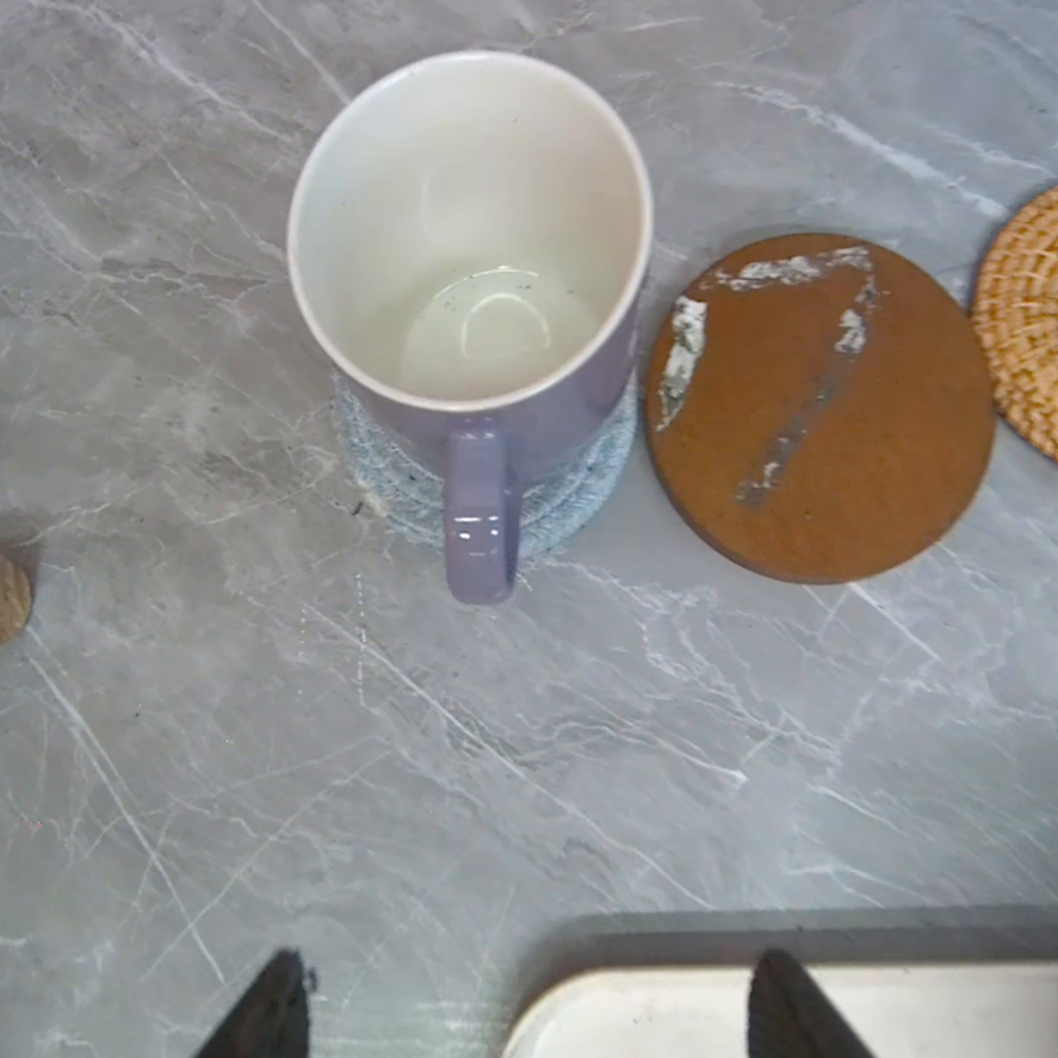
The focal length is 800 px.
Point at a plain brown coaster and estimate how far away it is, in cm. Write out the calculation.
Pixel: (817, 375)
Endpoints: (786, 236), (851, 580)
Span in pixels = √((851 - 786)² + (580 - 236)²) = 350 px
Physical span ≈ 11.0 cm
Depth = focal length · physical span / span in pixels = 800 · 11.0 / 350 = 25.1 cm
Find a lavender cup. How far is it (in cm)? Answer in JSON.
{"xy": [468, 206], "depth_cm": 23.9}
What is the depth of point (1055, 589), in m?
0.25
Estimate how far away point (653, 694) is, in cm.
25.3
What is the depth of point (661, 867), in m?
0.24
